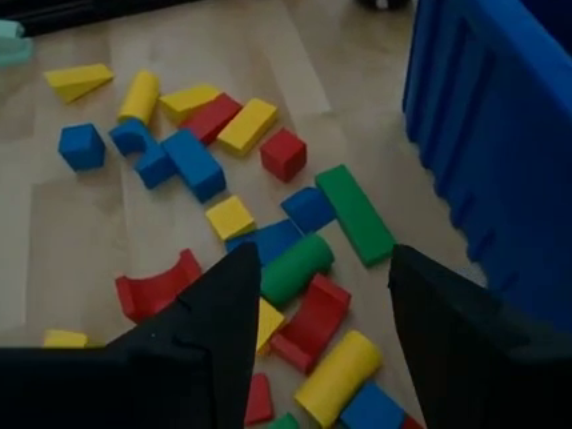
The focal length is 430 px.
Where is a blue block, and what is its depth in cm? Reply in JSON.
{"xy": [79, 148], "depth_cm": 38.6}
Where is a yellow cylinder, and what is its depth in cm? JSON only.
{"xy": [351, 363], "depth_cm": 27.5}
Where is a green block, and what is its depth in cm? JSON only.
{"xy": [370, 235], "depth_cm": 34.3}
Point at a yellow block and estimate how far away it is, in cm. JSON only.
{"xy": [239, 136], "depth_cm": 40.6}
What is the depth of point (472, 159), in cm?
29.6
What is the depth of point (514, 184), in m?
0.25
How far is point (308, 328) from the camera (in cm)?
30.0
